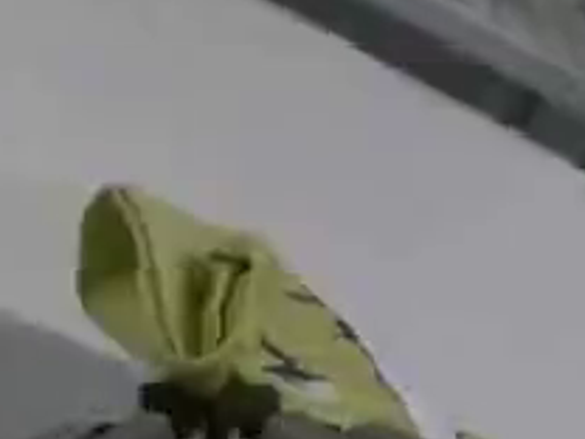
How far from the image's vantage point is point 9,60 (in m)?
0.395

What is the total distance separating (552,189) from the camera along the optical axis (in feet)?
2.005

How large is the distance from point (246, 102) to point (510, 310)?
0.540 feet

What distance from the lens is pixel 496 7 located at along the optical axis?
1.171 metres

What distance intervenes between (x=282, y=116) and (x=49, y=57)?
135mm

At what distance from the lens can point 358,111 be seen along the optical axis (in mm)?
549

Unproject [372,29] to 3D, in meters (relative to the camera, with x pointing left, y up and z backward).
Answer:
(-0.116, 0.288, -1.423)

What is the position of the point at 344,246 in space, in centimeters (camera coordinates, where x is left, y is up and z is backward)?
(-2.1, -1.1, -42.6)

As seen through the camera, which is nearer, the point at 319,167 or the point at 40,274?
the point at 40,274

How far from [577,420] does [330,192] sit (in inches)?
5.74

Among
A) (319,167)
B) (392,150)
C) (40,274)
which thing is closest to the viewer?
(40,274)

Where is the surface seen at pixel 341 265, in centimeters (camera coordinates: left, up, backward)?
(-1.9, -2.0, -41.2)

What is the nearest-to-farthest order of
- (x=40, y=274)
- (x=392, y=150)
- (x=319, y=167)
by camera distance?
1. (x=40, y=274)
2. (x=319, y=167)
3. (x=392, y=150)

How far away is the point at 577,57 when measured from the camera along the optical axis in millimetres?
1189

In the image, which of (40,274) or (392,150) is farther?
(392,150)

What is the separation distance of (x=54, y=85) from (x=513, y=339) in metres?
0.235

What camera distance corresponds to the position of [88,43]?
443 mm

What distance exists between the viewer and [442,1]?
3.473 feet

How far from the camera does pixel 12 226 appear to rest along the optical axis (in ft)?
1.033

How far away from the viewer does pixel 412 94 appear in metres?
0.618

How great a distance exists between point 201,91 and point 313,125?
68 millimetres

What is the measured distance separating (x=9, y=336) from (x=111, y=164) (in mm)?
114
